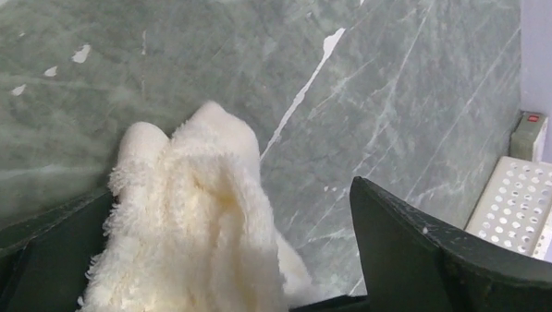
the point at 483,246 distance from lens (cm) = 8.9
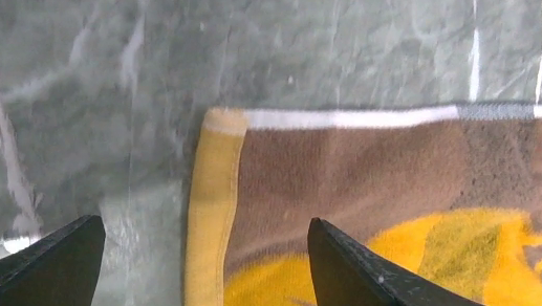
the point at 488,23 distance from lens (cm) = 19.6
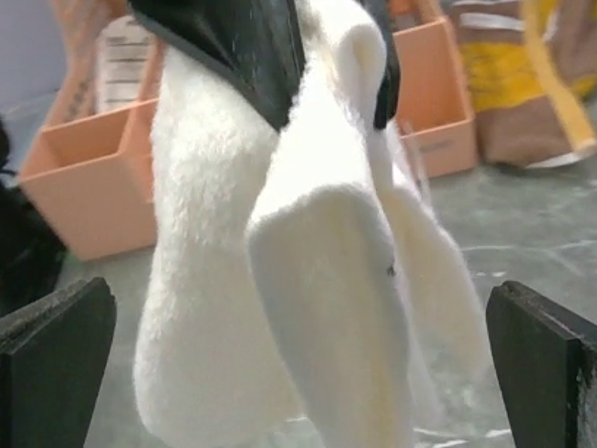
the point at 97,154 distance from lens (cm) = 50.6
